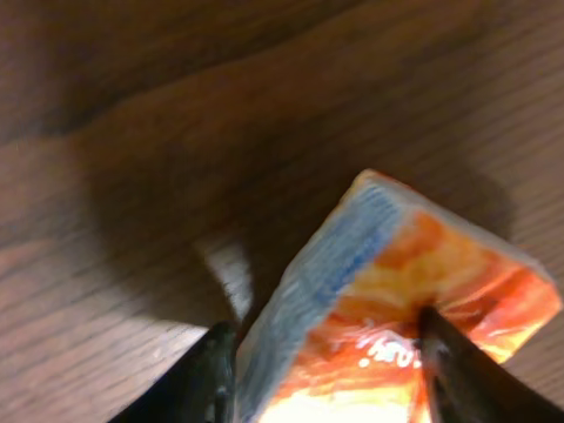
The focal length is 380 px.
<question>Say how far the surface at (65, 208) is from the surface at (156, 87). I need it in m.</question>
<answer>About 0.035 metres.</answer>
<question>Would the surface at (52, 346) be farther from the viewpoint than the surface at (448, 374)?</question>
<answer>Yes</answer>
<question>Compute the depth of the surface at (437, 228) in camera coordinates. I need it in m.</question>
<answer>Looks like 0.077 metres.</answer>
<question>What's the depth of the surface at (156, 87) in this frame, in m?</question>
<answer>0.082 metres, roughly.</answer>
